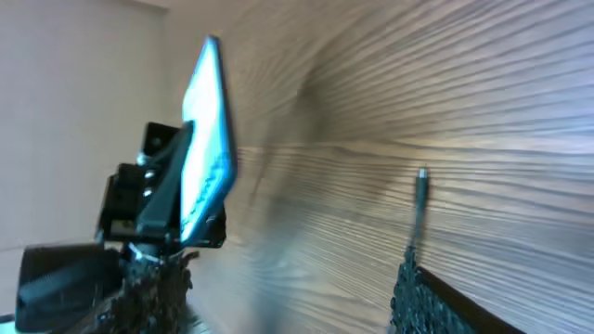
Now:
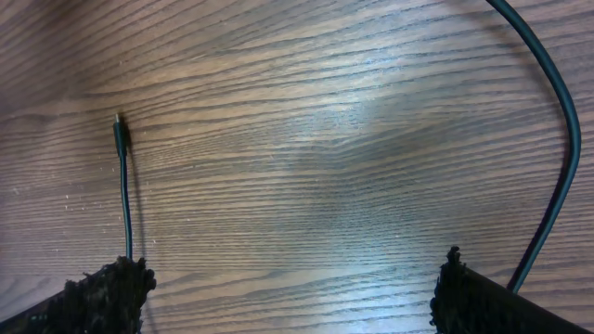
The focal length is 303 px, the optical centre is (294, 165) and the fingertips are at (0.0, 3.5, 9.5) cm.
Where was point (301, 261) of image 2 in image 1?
out of view
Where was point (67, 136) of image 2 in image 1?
[364, 173]
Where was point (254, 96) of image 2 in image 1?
out of view
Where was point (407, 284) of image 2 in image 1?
out of view
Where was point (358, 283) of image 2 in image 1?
out of view
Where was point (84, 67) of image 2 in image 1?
[399, 117]
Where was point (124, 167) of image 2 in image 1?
[419, 220]
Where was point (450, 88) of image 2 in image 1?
out of view
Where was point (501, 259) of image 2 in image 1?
out of view
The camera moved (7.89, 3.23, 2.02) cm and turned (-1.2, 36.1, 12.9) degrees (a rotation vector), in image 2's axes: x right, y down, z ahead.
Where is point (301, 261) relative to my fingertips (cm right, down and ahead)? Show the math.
Same point in image 1: out of view, so can't triangulate
Depth by eye ≈ 22.0 cm
Right of the camera = (x − centre x) × depth / focal length = (301 − 294) × 22.0 / 303 = 0.5 cm
Down from the camera = (y − centre y) × depth / focal length = (261 − 165) × 22.0 / 303 = 7.0 cm
Offset = (right, down, depth) − fingertips = (0.5, 7.0, 22.0) − (0.0, 3.5, 9.5) = (0.5, 3.5, 12.5) cm
Is that point where the fingertips would close? no
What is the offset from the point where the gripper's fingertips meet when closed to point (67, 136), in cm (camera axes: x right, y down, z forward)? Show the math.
Same point in image 1: (364, 173)
Lens distortion: small
With the camera's turn undone = (364, 173) rotated by (1.2, -36.1, -12.9) degrees = (166, 173)
Disparity in x = 166 − 67 = 99 px
Pixels from centre = 166 − 294 = -128 px
Depth = (focal length × move right − pixels from centre × move ahead) / disparity = (303 × 7.89 − (-128) × 2.02) / 99 = (2390.67 − (-258.56)) / 99 = 2649.23 / 99 = 26.8 cm
Right of the camera ≈ -20.4 cm
Down from the camera ≈ -2.6 cm
Offset = (right, down, depth) − fingertips = (-20.4, -2.6, 26.8) − (0.0, 3.5, 9.5) = (-20.4, -6.1, 17.3) cm
Is that point where the fingertips would close? no
